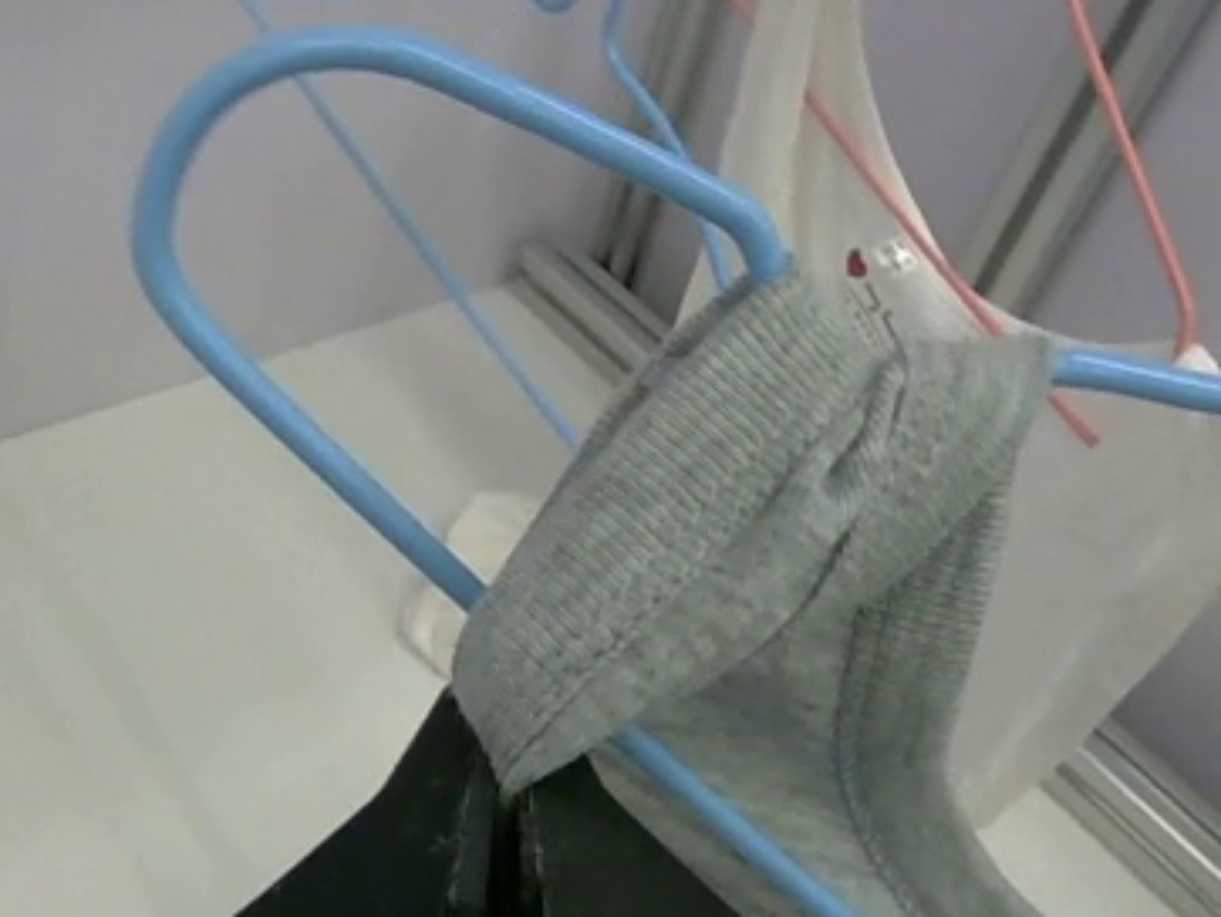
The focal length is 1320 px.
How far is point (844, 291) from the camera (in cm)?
59.0
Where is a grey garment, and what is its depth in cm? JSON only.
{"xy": [750, 578], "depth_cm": 11.5}
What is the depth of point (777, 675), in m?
0.137
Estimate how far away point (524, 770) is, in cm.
11.4
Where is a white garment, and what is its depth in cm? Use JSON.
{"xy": [1131, 527], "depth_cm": 43.6}
